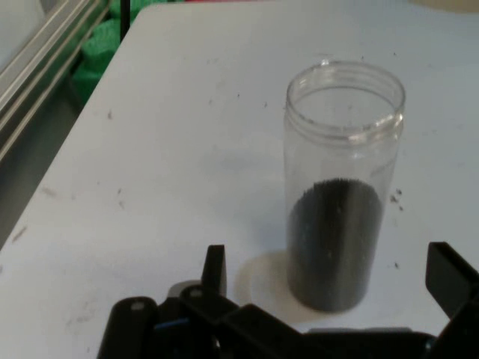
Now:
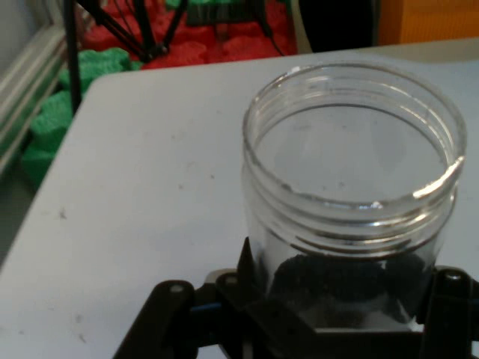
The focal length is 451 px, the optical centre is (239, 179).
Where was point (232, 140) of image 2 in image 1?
[259, 69]
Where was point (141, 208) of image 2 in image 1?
[175, 117]
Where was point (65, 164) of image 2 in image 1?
[113, 78]
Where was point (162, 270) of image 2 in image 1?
[189, 164]
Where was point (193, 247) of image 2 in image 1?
[216, 149]
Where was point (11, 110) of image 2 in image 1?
[66, 31]
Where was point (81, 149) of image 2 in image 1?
[127, 66]
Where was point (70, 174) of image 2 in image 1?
[117, 86]
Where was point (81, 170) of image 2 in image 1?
[127, 84]
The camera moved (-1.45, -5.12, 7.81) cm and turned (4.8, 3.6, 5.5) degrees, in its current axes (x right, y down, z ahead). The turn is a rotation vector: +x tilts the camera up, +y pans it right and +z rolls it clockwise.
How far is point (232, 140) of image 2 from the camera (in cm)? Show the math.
Same point in image 1: (259, 69)
Lens distortion: small
Corrected for the turn = (259, 69) rotated by (-4.8, -3.6, -5.5) degrees = (222, 108)
Shift in y = 108 - 140 = -32 px
Pixels from centre = 108 - 179 = -71 px
Depth = (focal length * move down - pixels from centre * move ahead) / shift = (451 * (-5.12) - (-71) * 7.81) / (-32) = (-2309.12 - (-554.51)) / (-32) = -1754.61 / (-32) = 54.8 cm
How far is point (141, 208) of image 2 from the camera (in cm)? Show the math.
Same point in image 1: (175, 117)
Lens distortion: small
Corrected for the turn = (175, 117) rotated by (-4.8, -3.6, -5.5) degrees = (143, 162)
Shift in y = 162 - 208 = -46 px
Pixels from centre = 162 - 179 = -17 px
Depth = (focal length * move down - pixels from centre * move ahead) / shift = (451 * (-5.12) - (-17) * 7.81) / (-46) = (-2309.12 - (-132.77)) / (-46) = -2176.35 / (-46) = 47.3 cm
